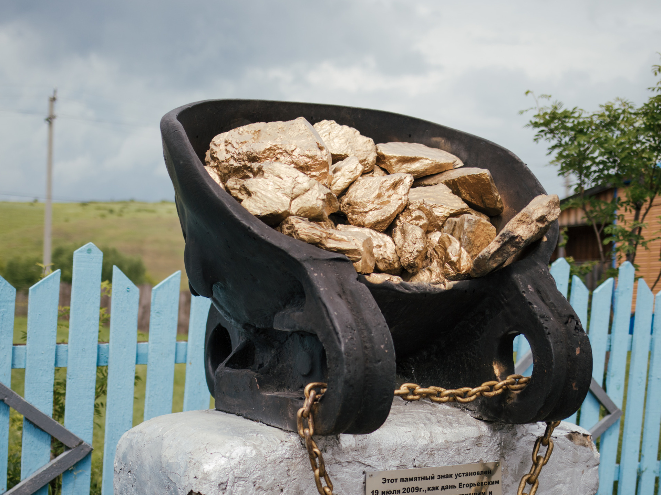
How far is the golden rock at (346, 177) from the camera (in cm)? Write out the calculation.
Edges: (357, 158), (328, 188)
Physical size ≈ 11.6 cm
Size in pixels = √((357 - 328)² + (188 - 158)²) = 42 px
Focal length ≈ 640 px
Depth = focal length × physical size / size in pixels = 640 × 11.6 / 42 = 176.8 cm
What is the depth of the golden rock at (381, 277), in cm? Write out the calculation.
Edges: (365, 278), (401, 278)
Physical size ≈ 9.0 cm
Size in pixels = 401 - 365 = 36 px
Depth = focal length × physical size / size in pixels = 640 × 9.0 / 36 = 160.0 cm
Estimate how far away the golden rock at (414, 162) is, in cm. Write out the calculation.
Edges: (377, 156), (463, 164)
Physical size ≈ 25.9 cm
Size in pixels = √((463 - 377)² + (164 - 156)²) = 86 px
Depth = focal length × physical size / size in pixels = 640 × 25.9 / 86 = 192.7 cm
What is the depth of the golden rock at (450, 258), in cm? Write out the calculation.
Edges: (434, 231), (465, 279)
Physical size ≈ 15.6 cm
Size in pixels = √((465 - 434)² + (279 - 231)²) = 57 px
Depth = focal length × physical size / size in pixels = 640 × 15.6 / 57 = 175.2 cm
